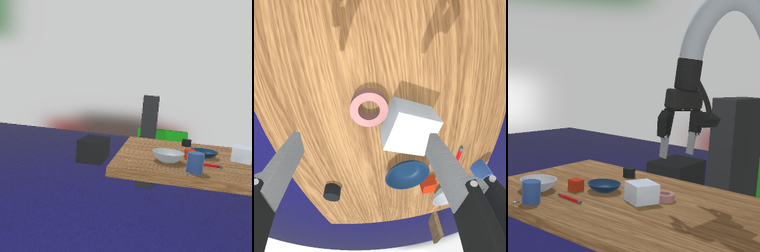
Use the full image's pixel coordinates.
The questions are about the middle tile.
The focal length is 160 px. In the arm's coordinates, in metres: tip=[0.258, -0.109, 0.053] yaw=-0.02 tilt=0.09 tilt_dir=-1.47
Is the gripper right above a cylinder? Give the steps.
Cylinder: pixel (480, 169)
Where the gripper would land: (364, 93)
Offset right in the image ≈ 0.291 m
Offset up in the image ≈ -0.190 m
Image right, in the arm's axes = (cos(yaw), sin(yaw)) = (cos(-0.02), sin(-0.02)) = (1.000, -0.020)
Image up, in the arm's axes = (-sin(yaw), cos(yaw)) = (0.020, 1.000)
Move = offset right · image right + offset up · image up = 0.291 · (1.000, -0.020) + (-0.190) · (0.020, 1.000) = (0.287, -0.196) m
Goal = tip + move = (0.258, -0.109) + (0.287, -0.196) = (0.545, -0.305) m
Distance to move = √(0.287² + (-0.196)²) = 0.348 m
Lined up (within 0.02 m)? 0.348 ≥ 0.02, so no
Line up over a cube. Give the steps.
Cube: pixel (428, 184)
Where the gripper would land: (364, 93)
Offset right in the image ≈ 0.147 m
Offset up in the image ≈ -0.214 m
Image right, in the arm's axes = (cos(yaw), sin(yaw)) = (cos(-0.02), sin(-0.02)) = (1.000, -0.020)
Image up, in the arm's axes = (-sin(yaw), cos(yaw)) = (0.020, 1.000)
Move = offset right · image right + offset up · image up = 0.147 · (1.000, -0.020) + (-0.214) · (0.020, 1.000) = (0.143, -0.217) m
Goal = tip + move = (0.258, -0.109) + (0.143, -0.217) = (0.401, -0.326) m
Distance to move = √(0.143² + (-0.217)²) = 0.260 m
Lined up to begin with (within 0.02 m)? 0.260 ≥ 0.02, so no
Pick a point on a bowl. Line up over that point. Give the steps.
Bowl: pixel (407, 174)
Where the gripper would land: (364, 93)
Offset right in the image ≈ 0.098 m
Offset up in the image ≈ -0.198 m
Image right, in the arm's axes = (cos(yaw), sin(yaw)) = (cos(-0.02), sin(-0.02)) = (1.000, -0.020)
Image up, in the arm's axes = (-sin(yaw), cos(yaw)) = (0.020, 1.000)
Move = offset right · image right + offset up · image up = 0.098 · (1.000, -0.020) + (-0.198) · (0.020, 1.000) = (0.094, -0.200) m
Goal = tip + move = (0.258, -0.109) + (0.094, -0.200) = (0.352, -0.309) m
Distance to move = √(0.094² + (-0.200)²) = 0.221 m
Lined up to begin with (within 0.02 m)? 0.221 ≥ 0.02, so no
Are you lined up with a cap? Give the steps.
Cap: pixel (332, 192)
Where the gripper would land: (364, 93)
Offset right in the image ≈ -0.071 m
Offset up in the image ≈ -0.236 m
Image right, in the arm's axes = (cos(yaw), sin(yaw)) = (cos(-0.02), sin(-0.02)) = (1.000, -0.020)
Image up, in the arm's axes = (-sin(yaw), cos(yaw)) = (0.020, 1.000)
Move = offset right · image right + offset up · image up = -0.071 · (1.000, -0.020) + (-0.236) · (0.020, 1.000) = (-0.076, -0.235) m
Goal = tip + move = (0.258, -0.109) + (-0.076, -0.235) = (0.182, -0.344) m
Distance to move = √((-0.076)² + (-0.235)²) = 0.247 m
Lined up (within 0.02 m)? 0.247 ≥ 0.02, so no
